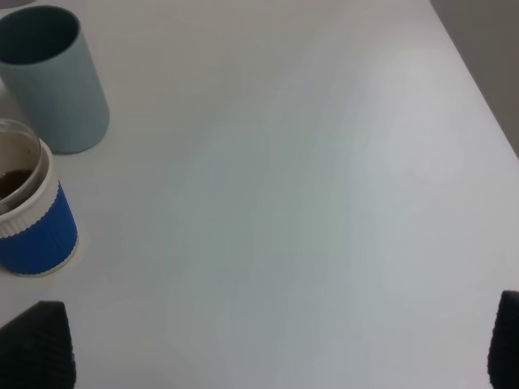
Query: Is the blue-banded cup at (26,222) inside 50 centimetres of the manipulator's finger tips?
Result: Yep.
